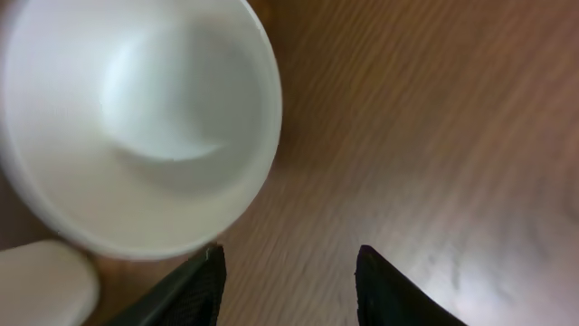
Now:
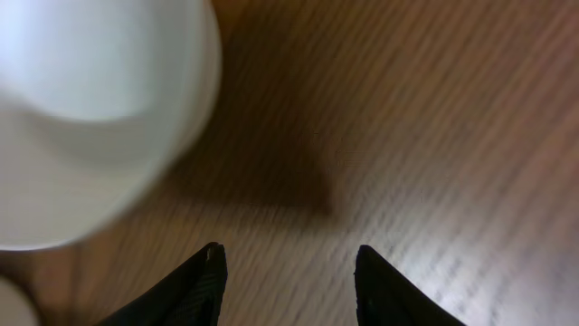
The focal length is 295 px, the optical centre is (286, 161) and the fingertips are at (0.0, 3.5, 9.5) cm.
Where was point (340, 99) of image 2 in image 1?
[334, 95]
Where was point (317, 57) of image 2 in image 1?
[316, 66]
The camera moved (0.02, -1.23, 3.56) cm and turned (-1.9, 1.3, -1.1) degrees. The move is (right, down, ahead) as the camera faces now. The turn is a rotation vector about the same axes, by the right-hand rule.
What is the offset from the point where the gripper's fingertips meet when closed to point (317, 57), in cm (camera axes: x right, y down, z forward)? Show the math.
In image 1: (316, 66)
Lens distortion: small
With the camera's turn undone = (316, 66) rotated by (1.9, -1.3, 1.1) degrees = (311, 56)
Shift in x = 311 − 317 = -6 px, too small to triangulate
Depth ≈ 10.7 cm
Right of the camera = (x − centre x) × depth / focal length = (317 − 286) × 10.7 / 295 = 1.1 cm
Down from the camera = (y − centre y) × depth / focal length = (57 − 161) × 10.7 / 295 = -3.8 cm
From the fingertips = (right, down, depth) − fingertips = (1.1, -3.8, 10.7) − (0.0, 3.5, 9.5) = (1.1, -7.3, 1.2) cm
Between the fingers? no
